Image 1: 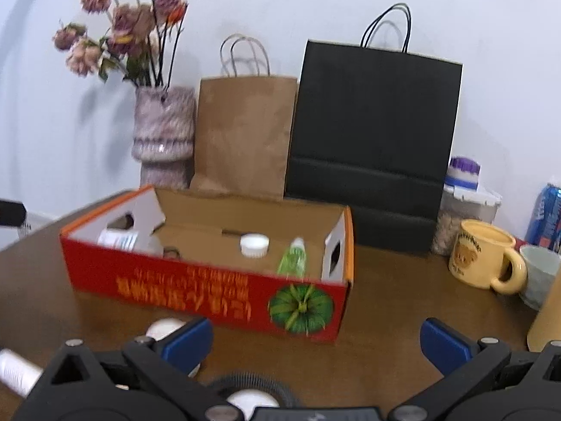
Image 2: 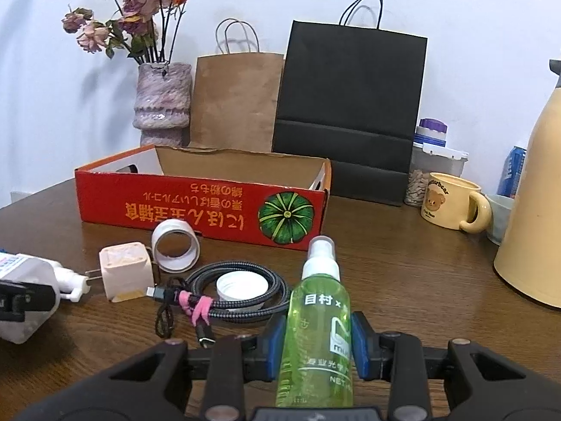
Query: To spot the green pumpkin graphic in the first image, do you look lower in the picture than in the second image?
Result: yes
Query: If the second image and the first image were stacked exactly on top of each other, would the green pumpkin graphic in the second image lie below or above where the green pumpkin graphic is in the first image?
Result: above
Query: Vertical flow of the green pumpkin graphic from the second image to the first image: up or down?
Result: down
